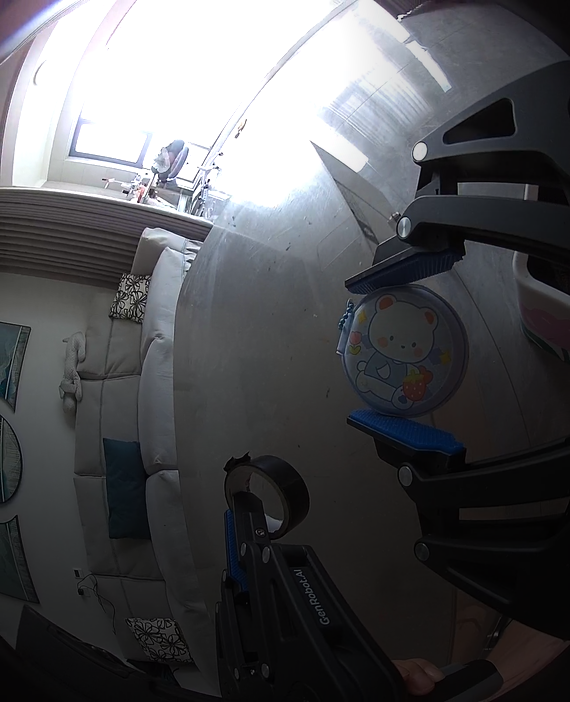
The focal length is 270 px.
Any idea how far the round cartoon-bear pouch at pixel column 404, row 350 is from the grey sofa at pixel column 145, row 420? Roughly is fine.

1500 millimeters

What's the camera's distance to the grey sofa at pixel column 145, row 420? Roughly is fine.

1290 millimeters

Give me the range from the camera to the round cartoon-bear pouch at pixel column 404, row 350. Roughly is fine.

95 millimeters

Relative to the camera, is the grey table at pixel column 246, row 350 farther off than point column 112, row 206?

No

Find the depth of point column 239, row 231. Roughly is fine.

522 millimeters

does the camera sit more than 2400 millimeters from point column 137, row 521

No

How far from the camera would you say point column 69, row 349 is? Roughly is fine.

1565 millimeters

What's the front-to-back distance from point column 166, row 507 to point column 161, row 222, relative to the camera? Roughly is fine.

793 millimeters

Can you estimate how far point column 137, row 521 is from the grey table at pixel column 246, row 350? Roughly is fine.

1466 millimeters

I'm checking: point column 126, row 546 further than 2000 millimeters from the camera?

No

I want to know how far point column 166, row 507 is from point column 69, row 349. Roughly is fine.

1464 millimeters

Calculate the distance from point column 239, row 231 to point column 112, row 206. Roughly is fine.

1819 millimeters

